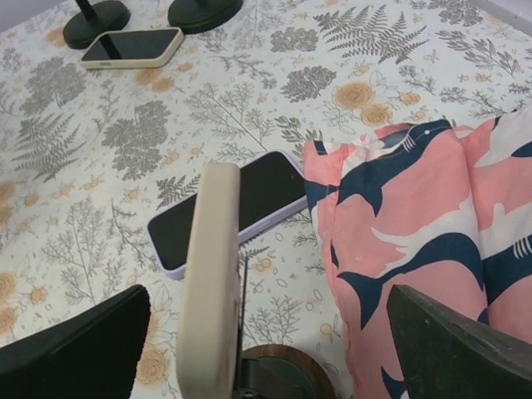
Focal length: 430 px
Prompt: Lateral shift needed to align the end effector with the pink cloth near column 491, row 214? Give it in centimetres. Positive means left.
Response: -13.9

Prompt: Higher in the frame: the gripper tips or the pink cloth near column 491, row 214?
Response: the pink cloth near column 491, row 214

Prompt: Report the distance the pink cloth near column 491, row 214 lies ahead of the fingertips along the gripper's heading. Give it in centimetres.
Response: 10.5

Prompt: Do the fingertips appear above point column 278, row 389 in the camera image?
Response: yes

